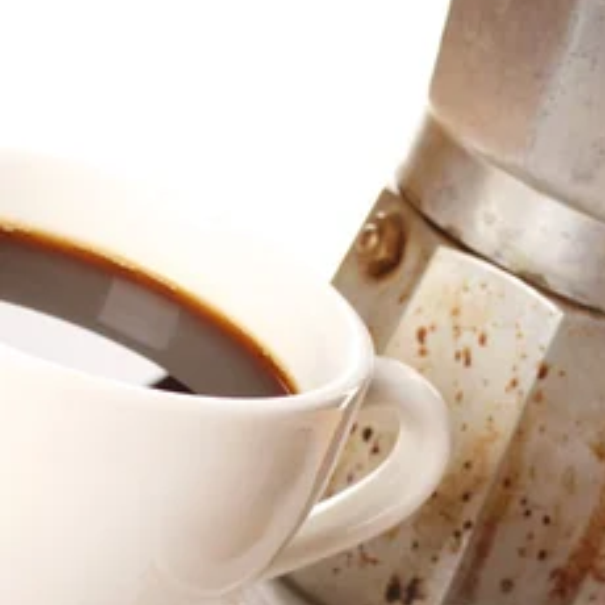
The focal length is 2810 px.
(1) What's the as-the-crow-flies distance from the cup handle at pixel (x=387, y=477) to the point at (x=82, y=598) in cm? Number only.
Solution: 7.6
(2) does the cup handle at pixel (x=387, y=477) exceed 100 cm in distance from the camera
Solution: No
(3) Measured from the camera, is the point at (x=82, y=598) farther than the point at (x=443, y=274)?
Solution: No
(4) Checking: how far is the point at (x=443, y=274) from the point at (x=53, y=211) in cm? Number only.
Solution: 9.7
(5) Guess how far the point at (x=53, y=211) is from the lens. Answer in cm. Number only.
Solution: 50.2
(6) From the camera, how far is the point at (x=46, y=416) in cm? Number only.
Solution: 44.7
